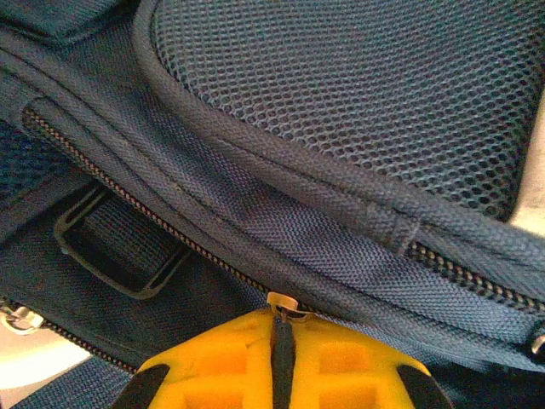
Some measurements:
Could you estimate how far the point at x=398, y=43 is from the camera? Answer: 0.103 meters
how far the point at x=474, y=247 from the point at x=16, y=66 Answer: 0.121 meters
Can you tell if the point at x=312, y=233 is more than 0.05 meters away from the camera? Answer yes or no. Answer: yes
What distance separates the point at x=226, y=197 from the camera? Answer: 0.088 meters
